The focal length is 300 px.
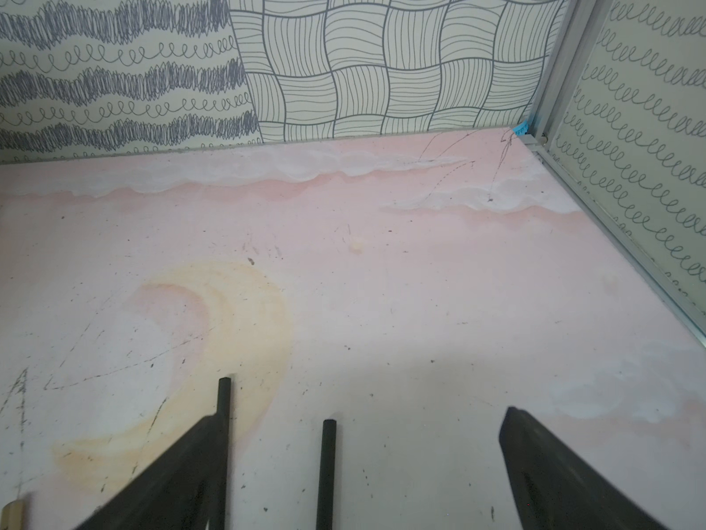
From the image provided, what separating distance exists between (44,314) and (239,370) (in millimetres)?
166

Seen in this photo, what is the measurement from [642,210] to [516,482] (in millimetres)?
352

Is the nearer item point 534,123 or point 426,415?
point 426,415

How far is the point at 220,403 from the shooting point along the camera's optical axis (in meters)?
0.178

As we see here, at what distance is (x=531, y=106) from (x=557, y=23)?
90 millimetres

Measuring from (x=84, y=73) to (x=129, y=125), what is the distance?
60 millimetres

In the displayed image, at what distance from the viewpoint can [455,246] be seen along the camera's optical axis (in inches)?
10.07

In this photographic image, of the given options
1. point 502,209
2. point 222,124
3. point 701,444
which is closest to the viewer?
point 701,444

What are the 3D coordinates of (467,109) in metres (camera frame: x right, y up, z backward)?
(0.161, 0.203, -0.408)

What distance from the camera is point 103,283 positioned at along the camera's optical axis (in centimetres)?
24.7

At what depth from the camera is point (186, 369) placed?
0.197m

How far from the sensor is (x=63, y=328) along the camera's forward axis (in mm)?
221

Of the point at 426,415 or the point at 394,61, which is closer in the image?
the point at 426,415

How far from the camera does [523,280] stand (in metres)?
0.230

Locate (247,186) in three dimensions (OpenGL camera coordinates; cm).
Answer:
(-11.4, 8.0, -32.4)

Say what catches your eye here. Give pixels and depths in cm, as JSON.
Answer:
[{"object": "metal frame post", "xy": [555, 69], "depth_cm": 36.6}]

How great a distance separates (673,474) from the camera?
148 mm

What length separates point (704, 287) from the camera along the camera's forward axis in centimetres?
25.4
